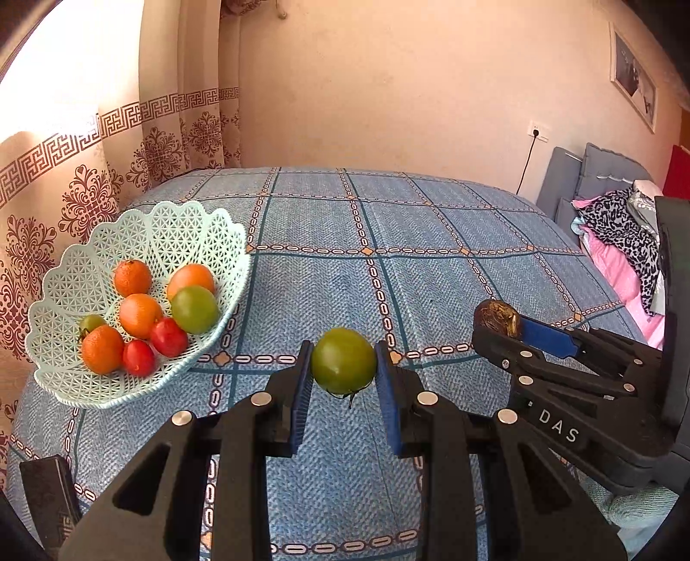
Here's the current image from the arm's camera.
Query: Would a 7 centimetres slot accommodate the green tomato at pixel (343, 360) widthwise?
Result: yes
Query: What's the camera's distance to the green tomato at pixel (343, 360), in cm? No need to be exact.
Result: approximately 10 centimetres
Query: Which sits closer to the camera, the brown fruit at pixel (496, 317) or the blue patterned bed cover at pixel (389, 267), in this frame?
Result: the brown fruit
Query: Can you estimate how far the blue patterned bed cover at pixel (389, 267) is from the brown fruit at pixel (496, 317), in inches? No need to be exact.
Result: approximately 5 inches
